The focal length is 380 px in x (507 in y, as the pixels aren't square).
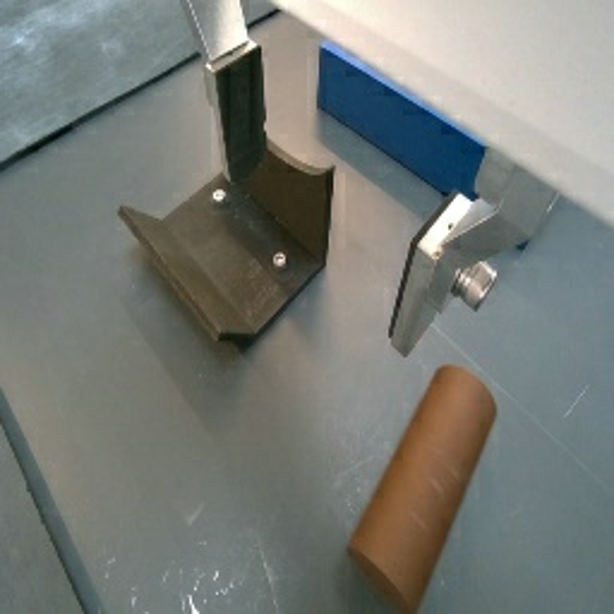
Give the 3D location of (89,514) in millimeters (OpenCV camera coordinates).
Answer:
(-124, 92, 219)

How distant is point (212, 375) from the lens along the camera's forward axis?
0.260m

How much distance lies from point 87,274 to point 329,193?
0.649ft

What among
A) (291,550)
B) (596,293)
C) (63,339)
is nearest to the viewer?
(291,550)

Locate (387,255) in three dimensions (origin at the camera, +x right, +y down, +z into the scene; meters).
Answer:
(0.072, -0.032, 0.310)

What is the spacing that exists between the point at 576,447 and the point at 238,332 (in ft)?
0.747

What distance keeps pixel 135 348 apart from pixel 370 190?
0.223 metres

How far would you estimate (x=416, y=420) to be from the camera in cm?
21.5

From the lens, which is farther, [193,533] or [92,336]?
[92,336]

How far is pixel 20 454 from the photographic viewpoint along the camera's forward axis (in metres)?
0.234

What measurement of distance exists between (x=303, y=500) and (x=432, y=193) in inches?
9.26

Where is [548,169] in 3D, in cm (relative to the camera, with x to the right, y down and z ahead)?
(4.1, -1.7, 6.2)

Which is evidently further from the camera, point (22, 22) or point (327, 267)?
point (22, 22)

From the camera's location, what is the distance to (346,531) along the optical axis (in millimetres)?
217

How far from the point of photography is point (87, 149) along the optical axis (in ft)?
1.189

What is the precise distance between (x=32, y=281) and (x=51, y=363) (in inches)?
2.57

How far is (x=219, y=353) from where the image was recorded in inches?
10.51

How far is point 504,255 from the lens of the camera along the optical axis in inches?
12.26

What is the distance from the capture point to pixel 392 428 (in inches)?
9.65

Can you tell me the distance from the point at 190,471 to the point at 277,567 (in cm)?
6.8

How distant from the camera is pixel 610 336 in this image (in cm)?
27.7

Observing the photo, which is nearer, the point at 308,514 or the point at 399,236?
the point at 308,514

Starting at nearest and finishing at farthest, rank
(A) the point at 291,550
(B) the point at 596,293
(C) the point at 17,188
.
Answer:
(A) the point at 291,550
(B) the point at 596,293
(C) the point at 17,188
